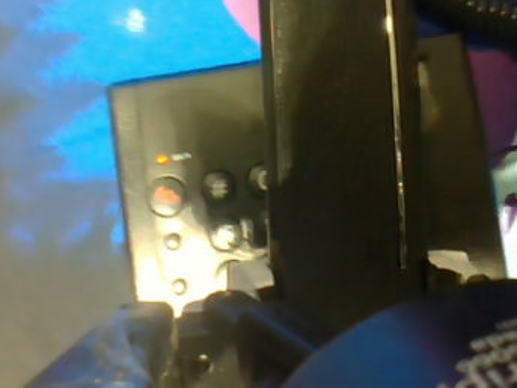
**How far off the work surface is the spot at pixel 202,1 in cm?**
About 0.0 cm

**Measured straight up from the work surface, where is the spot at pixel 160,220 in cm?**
About 3.1 cm

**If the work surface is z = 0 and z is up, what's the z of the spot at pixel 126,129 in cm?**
About 1.9 cm

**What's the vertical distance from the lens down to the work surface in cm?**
About 28.4 cm

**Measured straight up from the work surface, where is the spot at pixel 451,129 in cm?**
About 2.6 cm

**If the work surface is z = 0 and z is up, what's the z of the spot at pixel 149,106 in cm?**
About 1.7 cm

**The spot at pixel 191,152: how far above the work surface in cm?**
About 2.4 cm

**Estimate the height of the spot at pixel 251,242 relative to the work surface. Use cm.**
About 3.4 cm

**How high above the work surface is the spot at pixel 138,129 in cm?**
About 1.9 cm

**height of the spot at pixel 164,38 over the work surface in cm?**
About 0.0 cm

